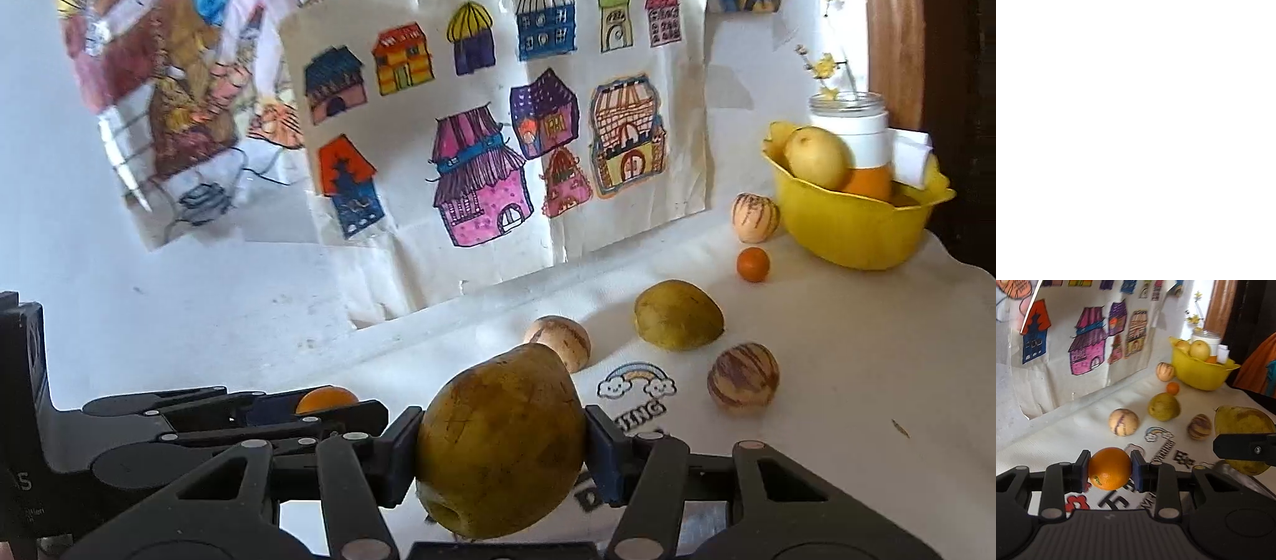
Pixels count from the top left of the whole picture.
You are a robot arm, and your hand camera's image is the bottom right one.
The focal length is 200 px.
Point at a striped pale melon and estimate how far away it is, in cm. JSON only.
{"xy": [1124, 422], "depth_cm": 31.4}
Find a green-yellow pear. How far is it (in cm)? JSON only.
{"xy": [1164, 406], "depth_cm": 35.5}
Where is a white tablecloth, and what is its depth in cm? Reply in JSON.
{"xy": [1060, 436], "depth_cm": 30.6}
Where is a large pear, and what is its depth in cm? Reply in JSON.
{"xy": [1243, 425], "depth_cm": 12.8}
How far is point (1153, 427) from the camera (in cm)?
36.5
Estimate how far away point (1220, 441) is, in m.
0.129
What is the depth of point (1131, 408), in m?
0.401
